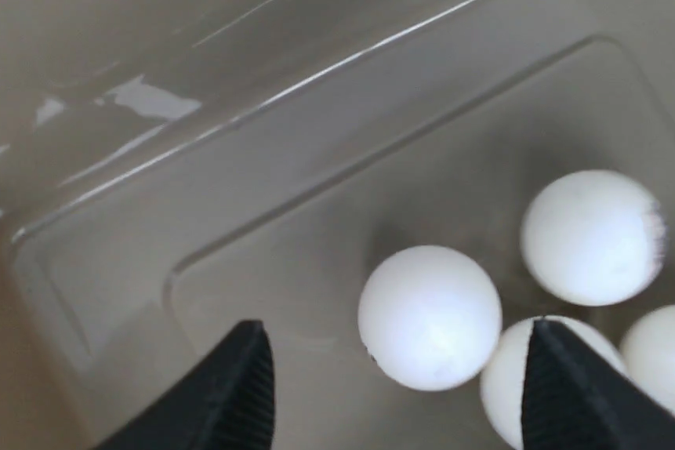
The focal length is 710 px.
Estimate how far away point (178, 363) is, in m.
0.20
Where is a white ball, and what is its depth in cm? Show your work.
Pixel: (430, 306)
Opposite edges: (397, 382), (461, 254)
Size in pixels = √((461 − 397)² + (382 − 254)²) = 143 px
True size ≈ 3.8 cm
Distance from the camera = focal length × true size / size in pixels = 710 × 3.8 / 143 = 18.9 cm
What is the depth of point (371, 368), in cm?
21.4
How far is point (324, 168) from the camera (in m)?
0.22
